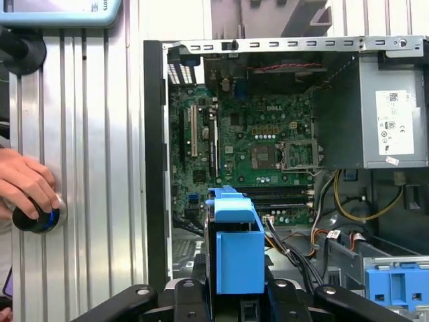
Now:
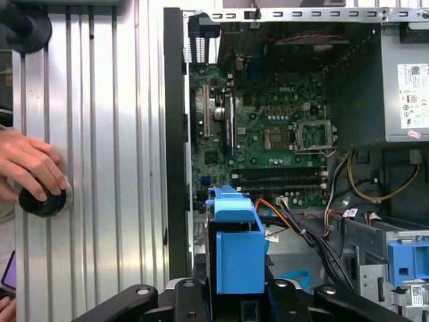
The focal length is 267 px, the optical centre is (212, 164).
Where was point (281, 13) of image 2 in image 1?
[257, 44]
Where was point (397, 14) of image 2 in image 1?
[374, 42]
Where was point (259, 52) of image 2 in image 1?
[244, 74]
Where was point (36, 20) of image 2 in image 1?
[31, 43]
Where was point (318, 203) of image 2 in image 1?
[305, 221]
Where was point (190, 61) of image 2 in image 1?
[178, 82]
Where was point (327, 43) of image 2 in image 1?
[305, 71]
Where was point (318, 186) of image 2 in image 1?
[304, 205]
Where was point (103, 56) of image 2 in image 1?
[95, 76]
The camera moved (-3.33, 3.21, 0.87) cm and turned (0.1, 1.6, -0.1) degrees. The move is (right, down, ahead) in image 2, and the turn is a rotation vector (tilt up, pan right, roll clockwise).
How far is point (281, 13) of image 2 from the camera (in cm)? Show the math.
Same point in image 1: (257, 44)
Lens distortion: small
Corrected for the turn = (257, 44) rotated by (-0.1, -1.6, 0.1) degrees = (250, 45)
Shift in y = 45 - 13 = 32 px
Pixels from centre = 45 - 164 = -119 px
Depth = (focal length · move down - pixels from centre · move ahead) / shift = (267 · 3.21 - (-119) · 0.87) / 32 = (857.07 - (-103.53)) / 32 = 960.6 / 32 = 30.0 cm
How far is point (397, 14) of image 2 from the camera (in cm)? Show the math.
Same point in image 1: (374, 42)
Lens distortion: small
Corrected for the turn = (374, 42) rotated by (-0.1, -1.6, 0.1) degrees = (364, 45)
Shift in x = 364 - 397 = -33 px
Pixels from centre = 364 - 212 = 152 px
Depth = (focal length · move right - pixels from centre · move ahead) / shift = (267 · (-3.33) - 152 · 0.87) / (-33) = (-889.11 - 132.24) / (-33) = -1021.35 / (-33) = 30.9 cm
